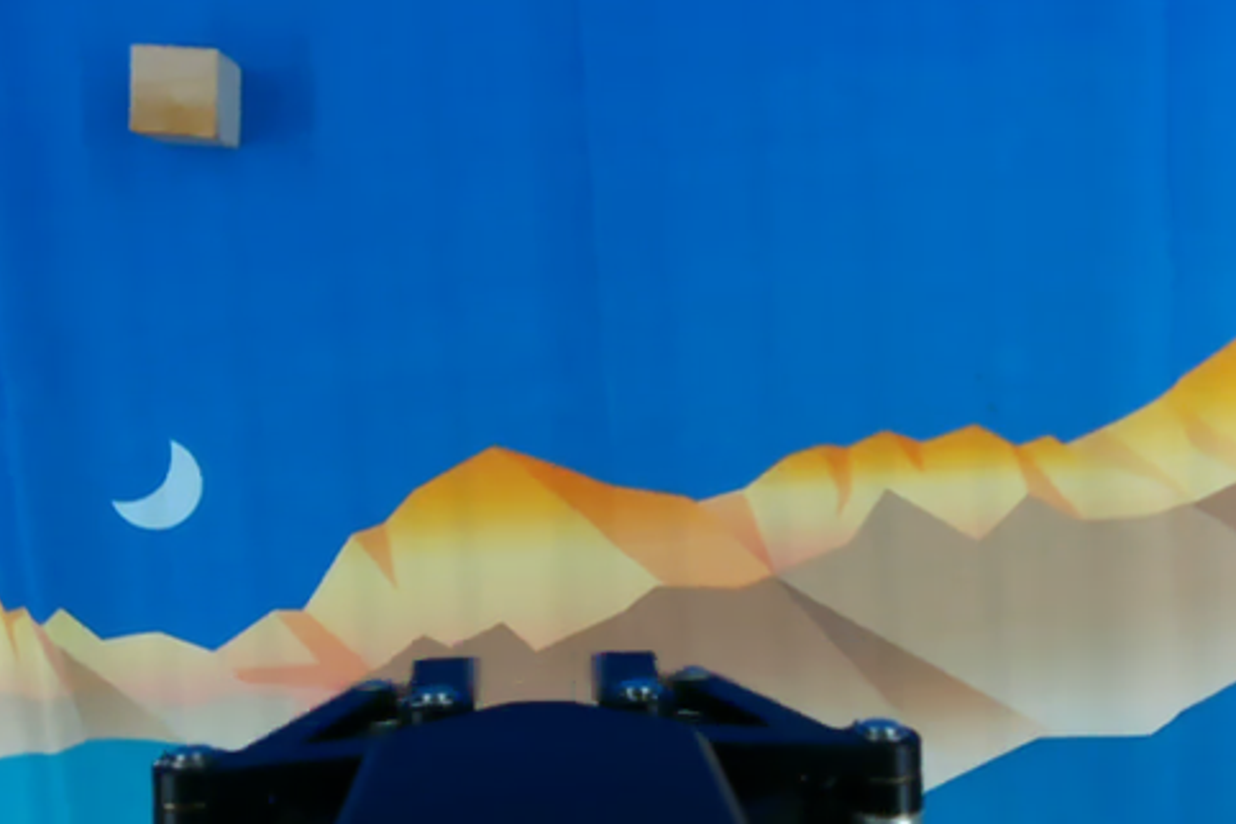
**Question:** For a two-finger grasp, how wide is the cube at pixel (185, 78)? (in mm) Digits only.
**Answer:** 37

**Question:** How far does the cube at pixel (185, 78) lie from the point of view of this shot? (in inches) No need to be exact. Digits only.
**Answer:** 16

